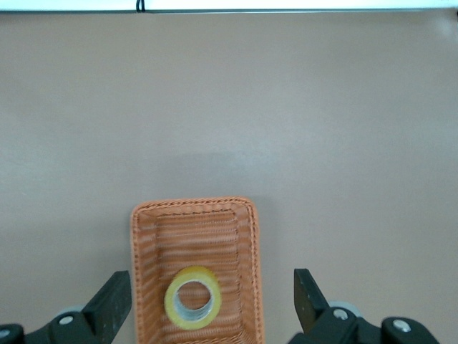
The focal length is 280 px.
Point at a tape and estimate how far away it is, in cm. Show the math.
Location: (187, 318)
Opposite edges: (192, 266), (192, 329)
Apparent size = 329 - 266 = 63 px
Real size ~ 12.1 cm
Distance = focal length * real size / apparent size = 280 * 12.1 / 63 = 53.8 cm
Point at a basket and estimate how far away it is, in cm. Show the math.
Location: (212, 233)
Opposite edges: (134, 276), (259, 269)
Apparent size = sqrt((259 - 134)**2 + (276 - 269)**2) = 125 px
Real size ~ 23.5 cm
Distance = focal length * real size / apparent size = 280 * 23.5 / 125 = 52.6 cm
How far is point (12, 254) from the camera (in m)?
0.553
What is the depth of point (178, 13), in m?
0.591
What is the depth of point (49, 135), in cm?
56.7
